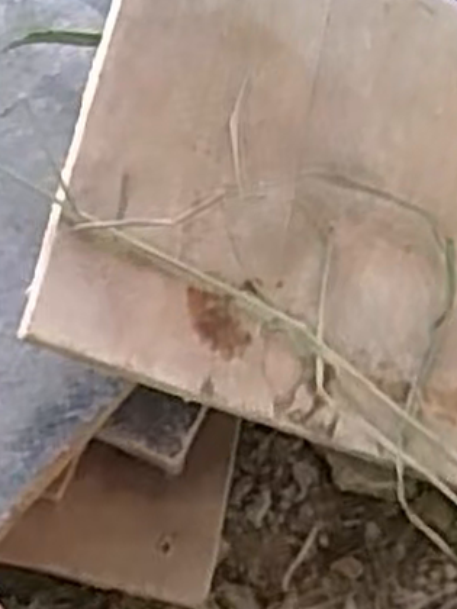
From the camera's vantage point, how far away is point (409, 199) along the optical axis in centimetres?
52.1

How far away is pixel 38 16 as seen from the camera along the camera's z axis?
21.53 inches

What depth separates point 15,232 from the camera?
501mm

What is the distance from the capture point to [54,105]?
52.5 centimetres

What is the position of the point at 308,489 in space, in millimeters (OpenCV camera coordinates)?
(36, 86, 536)

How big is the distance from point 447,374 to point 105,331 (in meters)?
0.166

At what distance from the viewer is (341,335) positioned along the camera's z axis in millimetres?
492

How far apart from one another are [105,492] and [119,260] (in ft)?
0.399

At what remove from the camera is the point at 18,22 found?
543 millimetres

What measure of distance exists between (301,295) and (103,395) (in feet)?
0.314

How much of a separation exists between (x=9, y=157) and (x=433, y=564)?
0.270 metres

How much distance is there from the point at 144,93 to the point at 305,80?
0.272 ft

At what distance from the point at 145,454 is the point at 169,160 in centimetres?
12.9

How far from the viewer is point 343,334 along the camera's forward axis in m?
0.492

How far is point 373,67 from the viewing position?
53.0 cm

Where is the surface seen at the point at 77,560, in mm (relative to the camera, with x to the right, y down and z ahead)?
(-68, 114, 503)

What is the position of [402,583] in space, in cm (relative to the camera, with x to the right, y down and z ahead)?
(7.7, 12.5, 52.5)

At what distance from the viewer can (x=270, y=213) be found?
1.583ft
